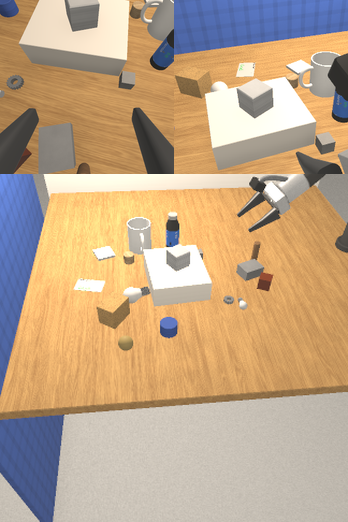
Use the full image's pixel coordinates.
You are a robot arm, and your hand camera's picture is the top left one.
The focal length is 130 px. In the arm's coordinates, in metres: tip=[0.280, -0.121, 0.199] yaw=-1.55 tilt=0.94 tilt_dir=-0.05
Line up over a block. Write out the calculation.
Block: pixel (56, 148)
Spot straight below the gripper: (85, 130)
Gap right in the image ≈ -0.045 m
Gap up in the image ≈ -0.029 m
Image right, in the arm's axes = (cos(yaw), sin(yaw)) = (cos(-1.55), sin(-1.55)) = (0.021, -1.000)
Image up, in the arm's axes = (-sin(yaw), cos(yaw)) = (1.000, 0.021)
Move = gap right * image right + gap up * image up = -0.045 * (0.021, -1.000) + (-0.029) * (1.000, 0.021) = (-0.030, 0.044) m
Goal = tip + move = (0.280, -0.121) + (-0.030, 0.044) = (0.250, -0.077) m
Distance to move = sqrt((-0.030)^2 + 0.044^2) = 0.053 m
Lined up before moving (within 0.02 m)? 0.053 >= 0.02, so no
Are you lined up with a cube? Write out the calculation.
Cube: pixel (126, 80)
Spot straight below the gripper: (85, 130)
Gap right in the image ≈ 0.080 m
Gap up in the image ≈ 0.093 m
Image right, in the arm's axes = (cos(yaw), sin(yaw)) = (cos(-1.55), sin(-1.55)) = (0.021, -1.000)
Image up, in the arm's axes = (-sin(yaw), cos(yaw)) = (1.000, 0.021)
Move = gap right * image right + gap up * image up = 0.080 * (0.021, -1.000) + 0.093 * (1.000, 0.021) = (0.095, -0.078) m
Goal = tip + move = (0.280, -0.121) + (0.095, -0.078) = (0.375, -0.199) m
Distance to move = sqrt(0.095^2 + (-0.078)^2) = 0.123 m
Lined up (within 0.02 m)? 0.123 >= 0.02, so no
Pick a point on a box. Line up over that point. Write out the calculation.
Box: pixel (79, 46)
Spot straight below the gripper: (85, 130)
Gap right in the image ≈ -0.016 m
Gap up in the image ≈ 0.142 m
Image right, in the arm's axes = (cos(yaw), sin(yaw)) = (cos(-1.55), sin(-1.55)) = (0.021, -1.000)
Image up, in the arm's axes = (-sin(yaw), cos(yaw)) = (1.000, 0.021)
Move = gap right * image right + gap up * image up = -0.016 * (0.021, -1.000) + 0.142 * (1.000, 0.021) = (0.142, 0.019) m
Goal = tip + move = (0.280, -0.121) + (0.142, 0.019) = (0.422, -0.102) m
Distance to move = sqrt(0.142^2 + 0.019^2) = 0.143 m
Lined up before moving (within 0.02 m)? 0.143 >= 0.02, so no
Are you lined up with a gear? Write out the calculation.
Gear: pixel (12, 80)
Spot straight below the gripper: (85, 130)
Gap right in the image ≈ -0.151 m
Gap up in the image ≈ 0.097 m
Image right, in the arm's axes = (cos(yaw), sin(yaw)) = (cos(-1.55), sin(-1.55)) = (0.021, -1.000)
Image up, in the arm's axes = (-sin(yaw), cos(yaw)) = (1.000, 0.021)
Move = gap right * image right + gap up * image up = -0.151 * (0.021, -1.000) + 0.097 * (1.000, 0.021) = (0.094, 0.153) m
Goal = tip + move = (0.280, -0.121) + (0.094, 0.153) = (0.374, 0.032) m
Distance to move = sqrt(0.094^2 + 0.153^2) = 0.180 m
Lined up (within 0.02 m)? 0.180 >= 0.02, so no
